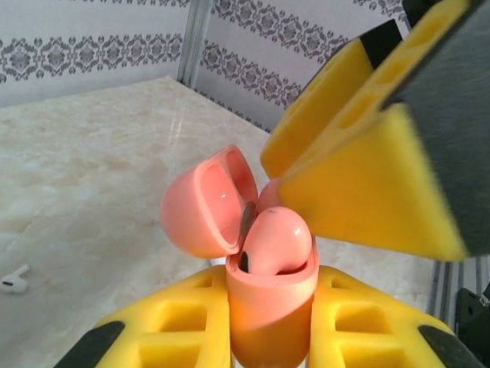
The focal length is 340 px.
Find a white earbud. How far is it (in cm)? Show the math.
Position in the image: (11, 283)
Endpoints: (12, 272), (23, 291)
Size in pixels = √((23 − 12)² + (291 − 272)²) = 22 px
Real size ≈ 2.1 cm
Depth = focal length × real size ÷ size in pixels = 340 × 2.1 ÷ 22 = 32.5 cm
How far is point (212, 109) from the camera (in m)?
0.78
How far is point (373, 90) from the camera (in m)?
0.08
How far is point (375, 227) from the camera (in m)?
0.07
